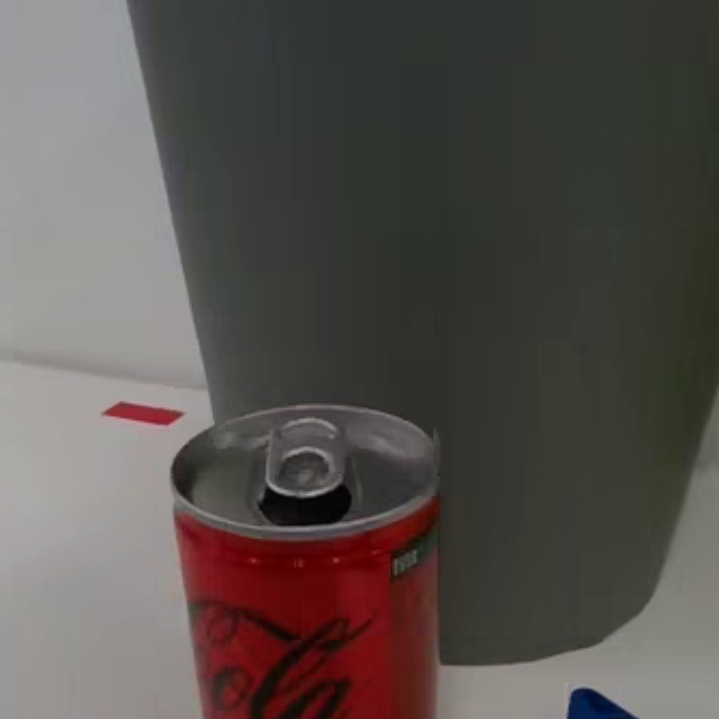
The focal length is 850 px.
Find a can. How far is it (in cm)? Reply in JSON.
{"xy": [310, 653], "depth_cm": 15.2}
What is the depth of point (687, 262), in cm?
20.4
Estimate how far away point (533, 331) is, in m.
0.204
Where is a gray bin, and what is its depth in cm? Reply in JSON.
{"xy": [456, 174], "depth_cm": 18.6}
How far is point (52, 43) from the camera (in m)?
0.439
